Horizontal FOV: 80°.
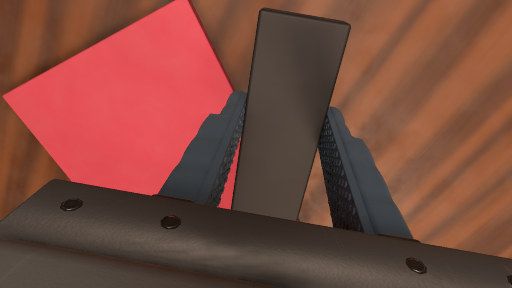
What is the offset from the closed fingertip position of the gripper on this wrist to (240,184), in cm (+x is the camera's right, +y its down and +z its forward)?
(-2.9, 4.7, 0.7)

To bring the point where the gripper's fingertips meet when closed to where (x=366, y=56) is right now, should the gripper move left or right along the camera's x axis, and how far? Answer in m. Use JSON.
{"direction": "right", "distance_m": 0.088}

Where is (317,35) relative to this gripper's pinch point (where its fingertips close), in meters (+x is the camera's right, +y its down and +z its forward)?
(0.015, -0.039, -0.042)

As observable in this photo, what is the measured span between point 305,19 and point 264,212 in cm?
13.2

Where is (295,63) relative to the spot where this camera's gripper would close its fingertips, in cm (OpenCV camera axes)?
(0.4, -2.6, -3.4)

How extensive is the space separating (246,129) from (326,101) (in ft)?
0.170

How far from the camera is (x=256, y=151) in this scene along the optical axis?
0.200 m

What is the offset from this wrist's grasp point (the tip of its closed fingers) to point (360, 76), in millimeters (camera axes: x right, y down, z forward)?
(86, -48, 98)

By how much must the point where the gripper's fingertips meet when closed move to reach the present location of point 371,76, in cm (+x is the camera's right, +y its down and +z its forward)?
(9.6, -4.8, 9.7)

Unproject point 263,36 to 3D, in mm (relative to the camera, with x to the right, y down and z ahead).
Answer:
(4, -59, 167)

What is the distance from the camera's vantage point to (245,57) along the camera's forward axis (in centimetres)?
30.6

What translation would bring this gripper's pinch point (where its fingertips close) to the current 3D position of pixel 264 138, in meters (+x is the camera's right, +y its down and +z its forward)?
(-0.013, 0.016, -0.011)

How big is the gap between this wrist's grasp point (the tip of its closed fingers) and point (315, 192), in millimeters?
189

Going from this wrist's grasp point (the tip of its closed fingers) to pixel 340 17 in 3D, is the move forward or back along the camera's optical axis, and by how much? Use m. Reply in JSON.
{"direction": "forward", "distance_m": 0.076}

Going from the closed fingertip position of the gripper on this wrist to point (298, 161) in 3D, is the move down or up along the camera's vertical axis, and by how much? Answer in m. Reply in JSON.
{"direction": "down", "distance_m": 0.031}

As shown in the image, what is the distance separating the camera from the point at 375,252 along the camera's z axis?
0.241 feet

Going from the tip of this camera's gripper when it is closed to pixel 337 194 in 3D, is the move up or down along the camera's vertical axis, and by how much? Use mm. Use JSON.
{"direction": "down", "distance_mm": 41}

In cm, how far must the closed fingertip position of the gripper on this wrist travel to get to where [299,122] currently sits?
2.1

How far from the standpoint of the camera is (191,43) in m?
0.293

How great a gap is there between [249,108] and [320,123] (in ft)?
0.146
